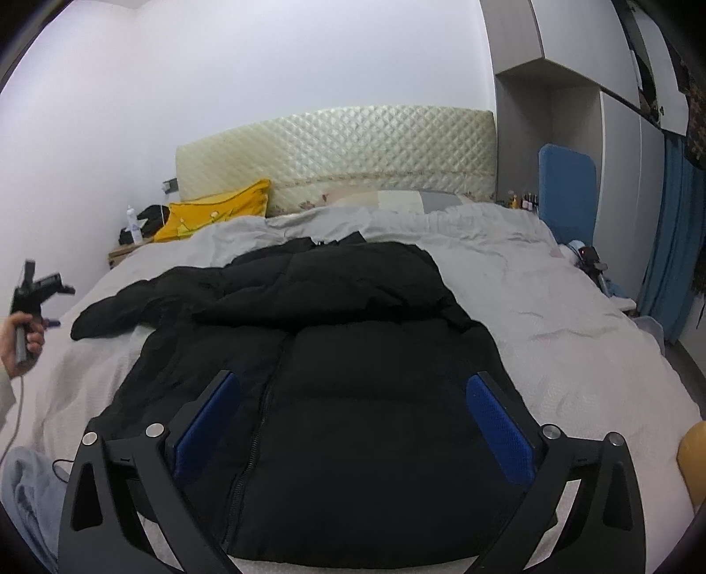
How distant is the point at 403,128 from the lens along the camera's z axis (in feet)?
3.637

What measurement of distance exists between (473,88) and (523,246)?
3.308ft

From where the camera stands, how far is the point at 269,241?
822mm

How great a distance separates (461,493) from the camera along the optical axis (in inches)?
6.29

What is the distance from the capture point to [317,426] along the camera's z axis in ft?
0.775

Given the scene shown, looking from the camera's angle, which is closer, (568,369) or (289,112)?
(568,369)

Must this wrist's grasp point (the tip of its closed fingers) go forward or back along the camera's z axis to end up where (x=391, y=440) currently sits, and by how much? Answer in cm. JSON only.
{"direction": "forward", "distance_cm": 8.7}

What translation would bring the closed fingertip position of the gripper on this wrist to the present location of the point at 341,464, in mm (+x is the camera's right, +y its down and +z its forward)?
(-8, 105, 67)

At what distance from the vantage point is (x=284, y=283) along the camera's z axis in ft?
1.408

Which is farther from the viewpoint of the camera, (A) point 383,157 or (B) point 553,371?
(A) point 383,157

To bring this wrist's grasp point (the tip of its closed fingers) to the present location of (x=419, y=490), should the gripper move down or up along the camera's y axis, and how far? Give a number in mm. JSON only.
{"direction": "down", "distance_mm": 117}

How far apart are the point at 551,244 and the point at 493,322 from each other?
0.634 metres

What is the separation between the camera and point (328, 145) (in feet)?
3.902

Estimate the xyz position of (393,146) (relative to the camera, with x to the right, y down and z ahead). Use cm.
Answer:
(21.0, -71.8, 115.6)

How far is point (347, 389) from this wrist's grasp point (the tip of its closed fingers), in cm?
16.3

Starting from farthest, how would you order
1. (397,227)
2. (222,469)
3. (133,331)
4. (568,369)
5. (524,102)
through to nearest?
(524,102), (397,227), (133,331), (568,369), (222,469)

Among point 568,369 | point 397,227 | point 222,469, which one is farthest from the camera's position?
point 397,227

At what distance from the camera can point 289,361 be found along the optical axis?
32.9 cm

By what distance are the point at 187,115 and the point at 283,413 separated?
1.755 m

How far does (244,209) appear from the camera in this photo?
1157mm

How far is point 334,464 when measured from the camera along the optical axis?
196 mm

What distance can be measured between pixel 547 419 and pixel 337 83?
1526 mm

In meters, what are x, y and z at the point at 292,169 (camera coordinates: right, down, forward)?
(-0.290, -0.635, 1.242)

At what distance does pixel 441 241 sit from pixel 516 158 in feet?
3.093

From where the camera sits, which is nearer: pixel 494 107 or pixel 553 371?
pixel 553 371

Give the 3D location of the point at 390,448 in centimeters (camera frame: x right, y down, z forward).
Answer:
(3.5, 13.3, 20.6)

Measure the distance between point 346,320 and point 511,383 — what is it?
248 mm
